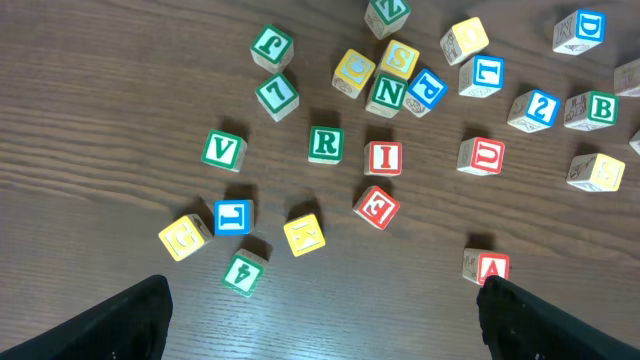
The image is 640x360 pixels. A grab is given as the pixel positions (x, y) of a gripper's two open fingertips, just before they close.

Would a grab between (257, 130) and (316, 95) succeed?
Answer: Yes

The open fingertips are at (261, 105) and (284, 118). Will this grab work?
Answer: No

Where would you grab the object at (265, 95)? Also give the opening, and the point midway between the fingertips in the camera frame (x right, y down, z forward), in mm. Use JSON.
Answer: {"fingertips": [[257, 116], [299, 84]], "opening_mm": 52, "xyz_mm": [-43, -78, 319]}

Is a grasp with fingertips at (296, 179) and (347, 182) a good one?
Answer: No

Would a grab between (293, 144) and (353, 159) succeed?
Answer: Yes

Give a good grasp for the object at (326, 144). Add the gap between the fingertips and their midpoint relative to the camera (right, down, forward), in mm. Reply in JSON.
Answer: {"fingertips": [[298, 146], [351, 149]], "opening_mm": 52, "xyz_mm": [2, -31, 319]}

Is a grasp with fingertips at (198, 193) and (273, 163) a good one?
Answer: No

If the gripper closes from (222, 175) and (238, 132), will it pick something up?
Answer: Yes

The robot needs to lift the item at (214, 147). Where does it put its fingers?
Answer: [[201, 145], [254, 161]]

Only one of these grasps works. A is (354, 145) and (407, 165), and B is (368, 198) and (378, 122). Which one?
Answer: A

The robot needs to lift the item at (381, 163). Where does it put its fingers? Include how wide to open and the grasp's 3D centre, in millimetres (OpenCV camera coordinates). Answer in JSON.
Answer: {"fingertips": [[352, 160], [404, 161]], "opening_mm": 52, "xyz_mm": [56, -19, 322]}

